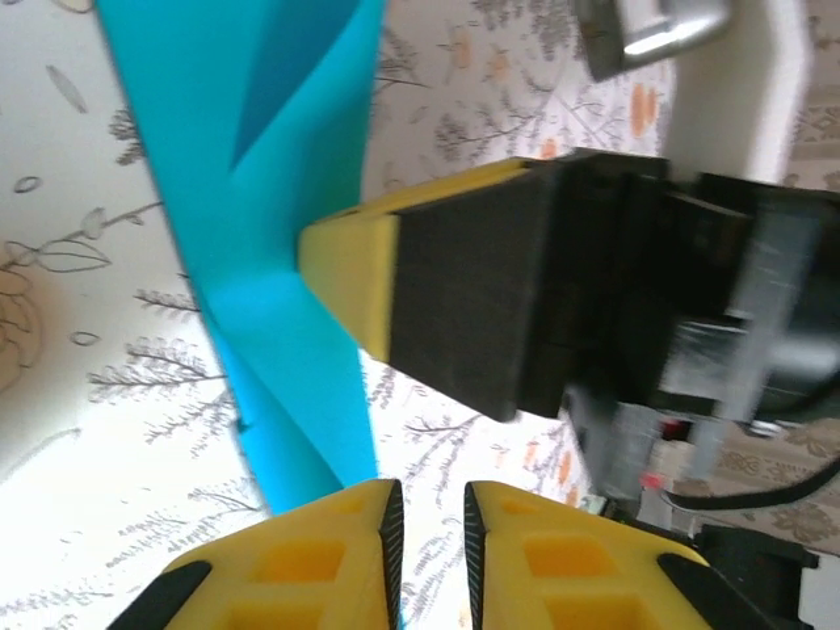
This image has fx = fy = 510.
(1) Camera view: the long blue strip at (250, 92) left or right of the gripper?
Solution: left
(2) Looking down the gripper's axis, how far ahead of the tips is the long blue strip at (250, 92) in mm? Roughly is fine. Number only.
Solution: 64
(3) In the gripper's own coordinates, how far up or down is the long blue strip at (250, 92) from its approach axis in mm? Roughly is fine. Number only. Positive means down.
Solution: -67
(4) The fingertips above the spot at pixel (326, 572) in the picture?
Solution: yes
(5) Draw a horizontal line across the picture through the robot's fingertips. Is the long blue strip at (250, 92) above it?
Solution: yes
